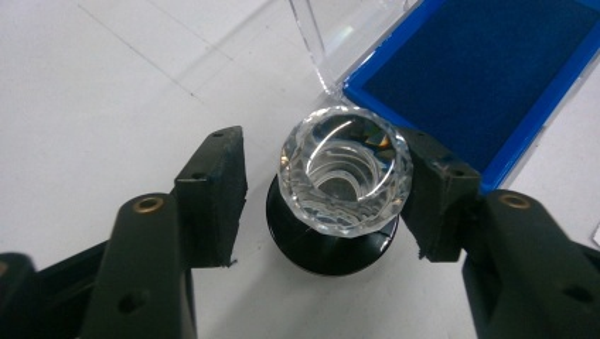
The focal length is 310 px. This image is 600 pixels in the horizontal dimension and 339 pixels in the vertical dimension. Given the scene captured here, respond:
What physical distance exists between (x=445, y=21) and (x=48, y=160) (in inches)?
8.59

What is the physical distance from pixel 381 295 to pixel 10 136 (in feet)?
0.670

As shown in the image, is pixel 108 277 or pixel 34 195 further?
pixel 34 195

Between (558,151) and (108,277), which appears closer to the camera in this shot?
(108,277)

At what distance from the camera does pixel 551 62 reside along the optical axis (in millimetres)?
151

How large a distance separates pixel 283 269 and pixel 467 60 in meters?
0.136

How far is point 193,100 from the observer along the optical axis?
16.6 cm

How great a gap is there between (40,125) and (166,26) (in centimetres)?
8.9

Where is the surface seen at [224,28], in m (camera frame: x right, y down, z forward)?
(-0.045, -0.084, 0.182)

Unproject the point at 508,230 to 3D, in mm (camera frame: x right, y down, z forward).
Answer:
(43, 13, 63)

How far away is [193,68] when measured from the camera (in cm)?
17.3

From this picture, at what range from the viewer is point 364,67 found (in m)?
0.150

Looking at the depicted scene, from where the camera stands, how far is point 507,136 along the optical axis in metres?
0.138

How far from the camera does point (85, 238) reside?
0.143m

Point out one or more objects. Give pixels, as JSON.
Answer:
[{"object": "stamp", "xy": [345, 170]}]

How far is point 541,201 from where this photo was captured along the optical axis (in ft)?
0.469

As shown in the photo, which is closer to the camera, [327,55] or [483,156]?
[483,156]

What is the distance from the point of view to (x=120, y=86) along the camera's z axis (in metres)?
0.171
